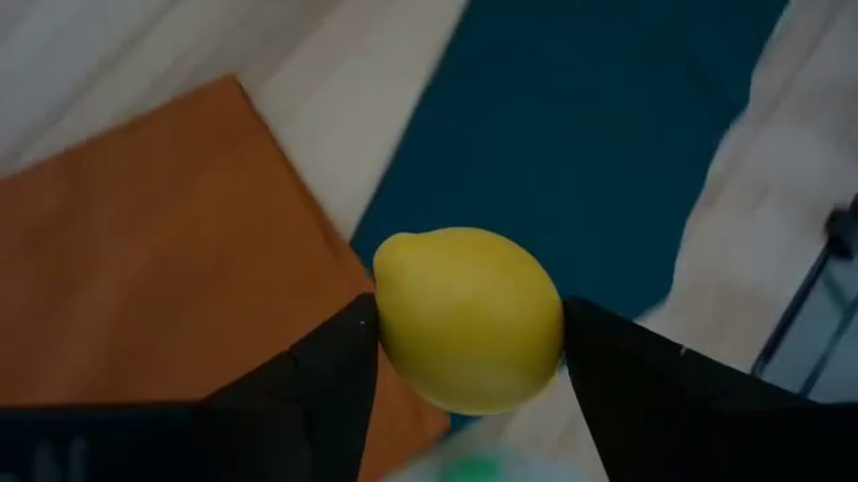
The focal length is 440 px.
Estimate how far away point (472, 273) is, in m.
0.10
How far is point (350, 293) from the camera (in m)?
0.24
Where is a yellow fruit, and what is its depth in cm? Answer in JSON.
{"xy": [465, 292], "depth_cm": 9.5}
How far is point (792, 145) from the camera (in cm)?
37.8
